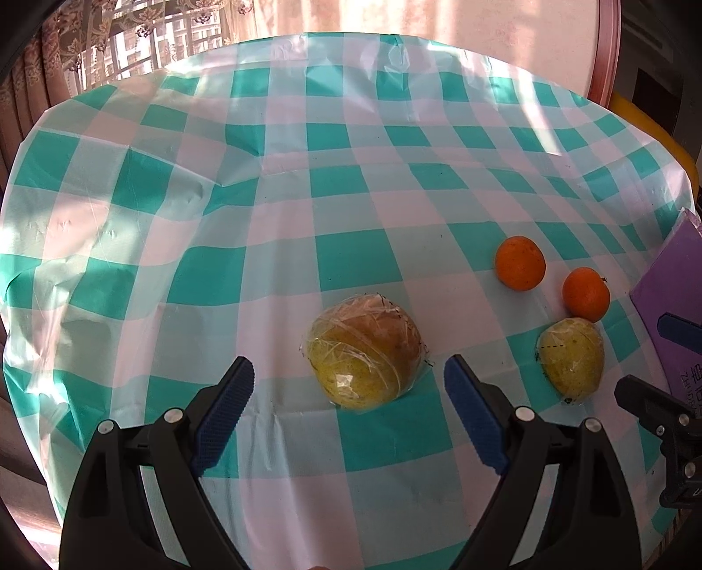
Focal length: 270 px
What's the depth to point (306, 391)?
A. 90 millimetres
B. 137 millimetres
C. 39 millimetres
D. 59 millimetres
B. 137 millimetres

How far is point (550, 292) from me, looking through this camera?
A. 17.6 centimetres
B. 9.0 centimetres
A. 17.6 centimetres

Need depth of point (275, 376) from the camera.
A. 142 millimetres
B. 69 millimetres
A. 142 millimetres

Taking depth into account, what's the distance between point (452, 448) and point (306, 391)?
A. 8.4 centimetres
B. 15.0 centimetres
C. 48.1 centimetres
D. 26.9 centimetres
A. 8.4 centimetres

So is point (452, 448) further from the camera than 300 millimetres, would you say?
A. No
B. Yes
A. No

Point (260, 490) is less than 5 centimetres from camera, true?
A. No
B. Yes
A. No

